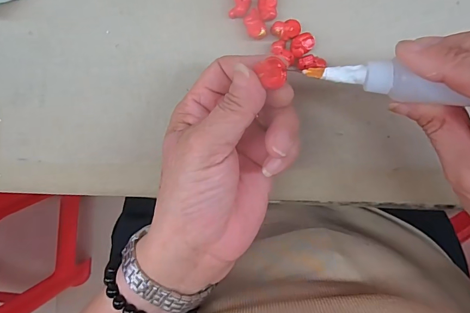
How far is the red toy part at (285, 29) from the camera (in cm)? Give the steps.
Edges: (270, 30), (301, 30)
True size ≈ 2.2 cm
Size in pixels = 301 - 270 = 31 px
Focal length ≈ 350 px
Distance = focal length × true size / size in pixels = 350 × 2.2 / 31 = 24.8 cm
